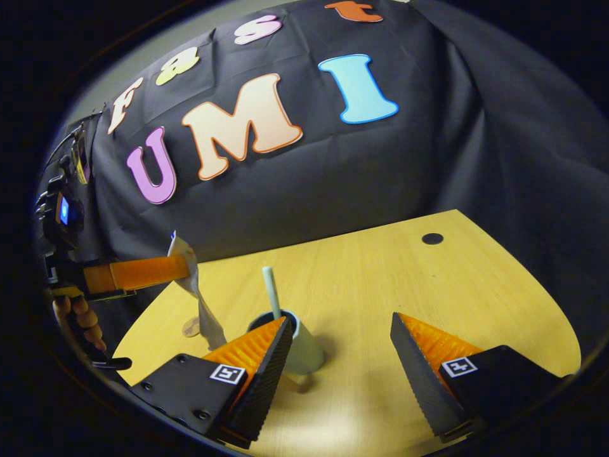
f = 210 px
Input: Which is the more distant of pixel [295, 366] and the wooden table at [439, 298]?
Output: The wooden table at [439, 298]
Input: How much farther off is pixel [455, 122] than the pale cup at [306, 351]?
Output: 205 millimetres
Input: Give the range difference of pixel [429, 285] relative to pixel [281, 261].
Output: -301 millimetres
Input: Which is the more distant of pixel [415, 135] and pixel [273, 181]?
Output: Pixel [273, 181]
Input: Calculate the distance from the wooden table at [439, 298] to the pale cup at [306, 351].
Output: 231 millimetres
